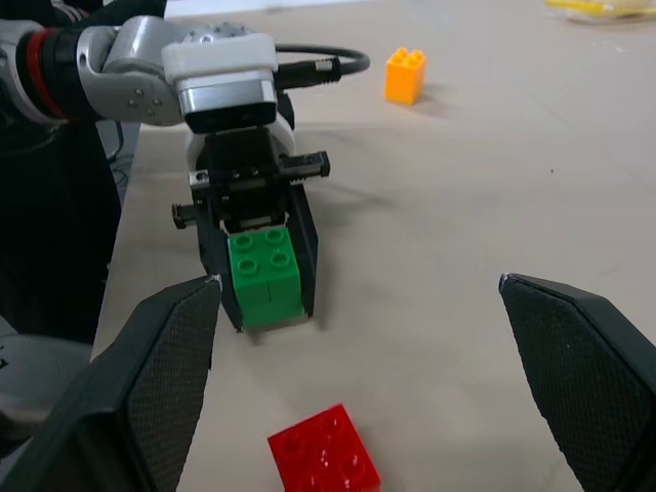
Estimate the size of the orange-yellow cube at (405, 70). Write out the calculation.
True size ≈ 4.8 cm
Endpoints: (401, 102), (408, 51)
Size in the image = sqrt((408 - 401)^2 + (102 - 51)^2) = 51 px
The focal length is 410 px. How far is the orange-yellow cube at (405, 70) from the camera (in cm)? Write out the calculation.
Depth = focal length * true size / size in the image = 410 * 4.8 / 51 = 38.6 cm
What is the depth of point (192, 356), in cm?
8.0
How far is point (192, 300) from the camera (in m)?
0.081
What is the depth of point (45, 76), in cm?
25.1
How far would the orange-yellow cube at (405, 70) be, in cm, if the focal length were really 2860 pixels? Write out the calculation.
Depth = focal length * true size / size in the image = 2860 * 4.8 / 51 = 269.2 cm
